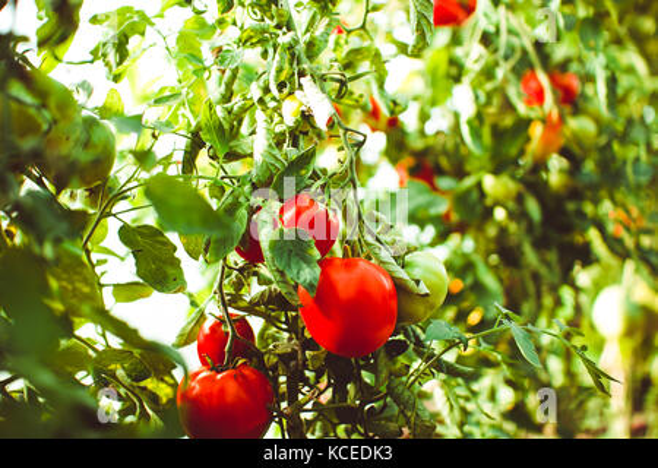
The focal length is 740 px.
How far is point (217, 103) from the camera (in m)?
0.584
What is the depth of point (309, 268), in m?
0.485
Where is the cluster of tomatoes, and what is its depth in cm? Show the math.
Position in the image: (323, 313)
Edge pixels: (180, 416), (429, 252)
Size in the image = √((429 − 180)² + (416 − 252)²) = 298 px
Real size ≈ 21.7 cm
Distance = focal length × real size ÷ size in the image = 740 × 21.7 ÷ 298 = 53.9 cm
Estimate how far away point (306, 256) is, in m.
0.492
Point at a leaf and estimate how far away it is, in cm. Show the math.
Position in the image: (268, 253)
Edge pixels: (263, 205), (293, 304)
Size in the image = √((293 − 263)² + (304 − 205)²) = 103 px
Real size ≈ 7.1 cm
Distance = focal length × real size ÷ size in the image = 740 × 7.1 ÷ 103 = 51.0 cm
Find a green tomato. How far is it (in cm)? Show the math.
Position in the image: (430, 280)
Edge pixels: (413, 322), (432, 253)
Size in the image = √((432 − 413)² + (322 − 253)²) = 72 px
Real size ≈ 5.6 cm
Distance = focal length × real size ÷ size in the image = 740 × 5.6 ÷ 72 = 57.6 cm
